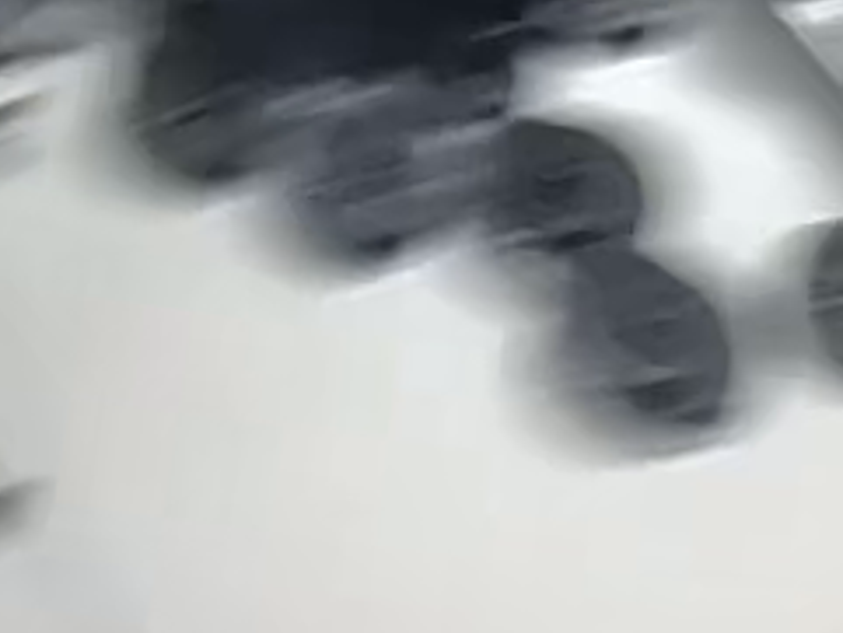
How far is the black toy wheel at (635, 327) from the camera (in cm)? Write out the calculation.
Opposite edges: (647, 252), (647, 422)
True size: about 3.6 cm
Size in pixels = 422 - 252 = 170 px
Focal length: about 1940 px
Depth = focal length * true size / size in pixels = 1940 * 3.6 / 170 = 41.1 cm
